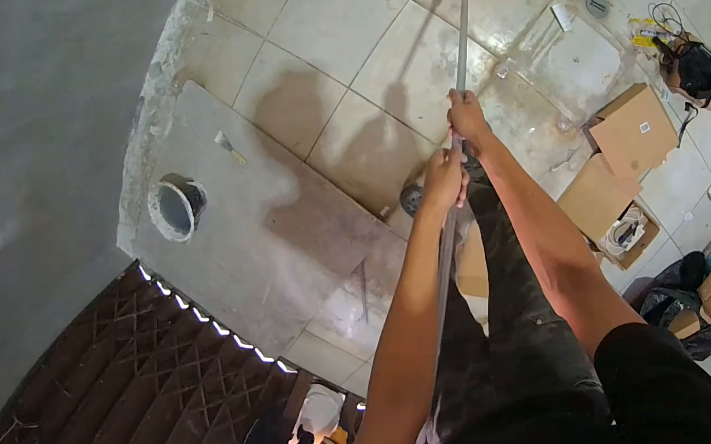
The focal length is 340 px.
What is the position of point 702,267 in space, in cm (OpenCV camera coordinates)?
(170.6, 23.5, 98.2)

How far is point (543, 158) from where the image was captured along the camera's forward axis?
109.6 cm

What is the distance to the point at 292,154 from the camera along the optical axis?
130.1cm

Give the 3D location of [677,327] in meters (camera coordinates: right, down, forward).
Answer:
(1.415, 0.486, 0.923)

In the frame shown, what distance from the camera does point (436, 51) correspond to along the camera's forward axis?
3.314 ft

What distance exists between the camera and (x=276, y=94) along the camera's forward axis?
1.213 meters

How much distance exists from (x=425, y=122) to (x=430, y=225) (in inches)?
32.58

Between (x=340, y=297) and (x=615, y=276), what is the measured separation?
1310mm

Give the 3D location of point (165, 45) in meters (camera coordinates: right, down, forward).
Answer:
(-0.886, -0.782, 1.193)

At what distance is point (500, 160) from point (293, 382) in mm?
1776

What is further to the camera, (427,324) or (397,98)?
(397,98)

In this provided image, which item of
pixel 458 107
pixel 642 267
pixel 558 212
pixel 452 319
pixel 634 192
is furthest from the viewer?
pixel 642 267

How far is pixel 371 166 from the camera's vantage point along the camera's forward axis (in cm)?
127.1

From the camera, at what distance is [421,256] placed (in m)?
0.416

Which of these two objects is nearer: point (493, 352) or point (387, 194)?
point (493, 352)

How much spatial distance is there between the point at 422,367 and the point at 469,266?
1099mm

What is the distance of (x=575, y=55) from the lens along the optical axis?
87.3 cm

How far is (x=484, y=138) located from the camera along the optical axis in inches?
18.59

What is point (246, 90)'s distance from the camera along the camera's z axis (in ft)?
4.009

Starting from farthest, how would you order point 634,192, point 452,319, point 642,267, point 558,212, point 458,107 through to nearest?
point 642,267, point 634,192, point 452,319, point 458,107, point 558,212

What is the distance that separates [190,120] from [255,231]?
1.956 ft

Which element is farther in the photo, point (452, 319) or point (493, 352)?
point (452, 319)

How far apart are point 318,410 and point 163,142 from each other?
1595 millimetres
